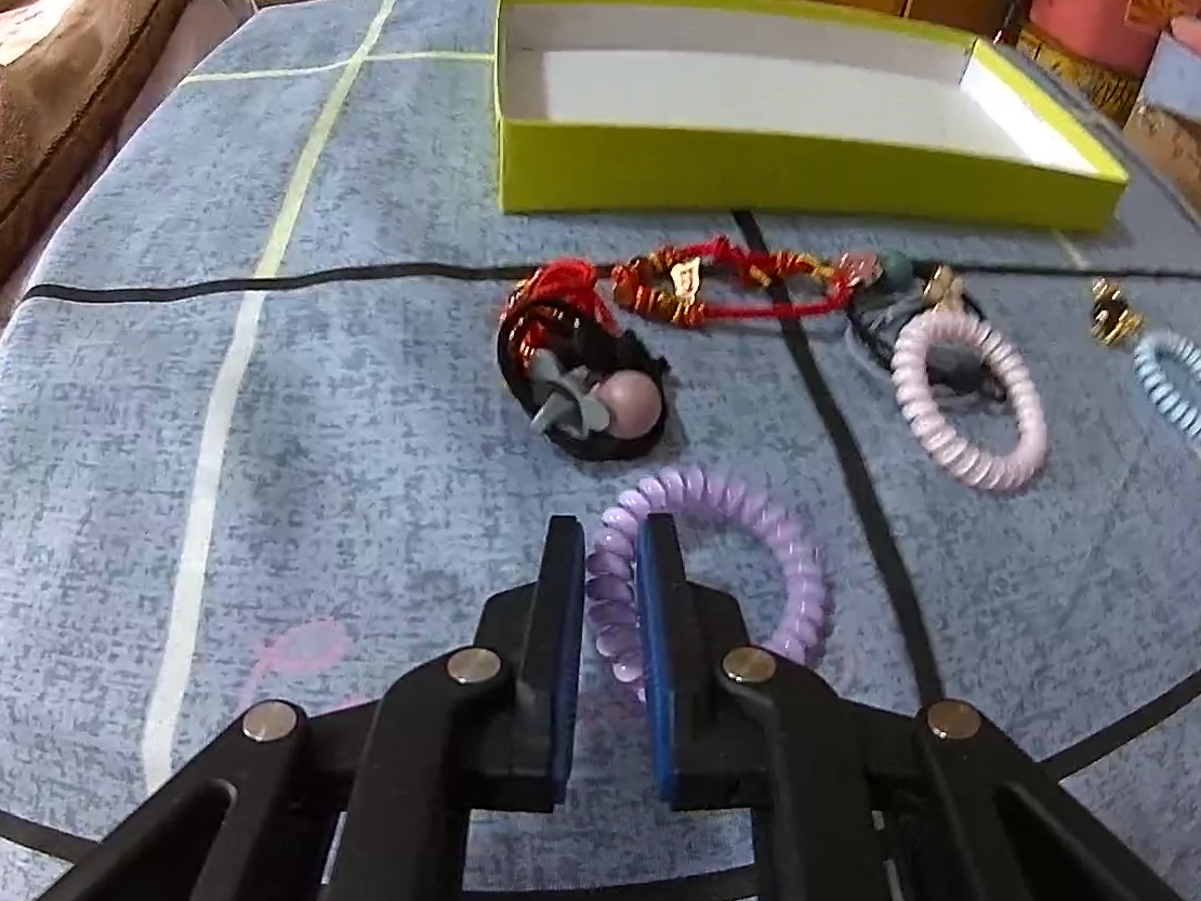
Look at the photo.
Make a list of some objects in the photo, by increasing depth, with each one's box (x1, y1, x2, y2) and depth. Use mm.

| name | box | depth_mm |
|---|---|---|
| purple spiral hair tie | [586, 465, 828, 701] | 144 |
| black hair tie | [497, 295, 670, 462] | 146 |
| pink spiral hair tie | [892, 309, 1047, 493] | 149 |
| gold hair claw clip | [923, 264, 966, 310] | 183 |
| red beaded bracelet | [610, 236, 855, 329] | 191 |
| gold hair claw clip | [1091, 278, 1144, 346] | 197 |

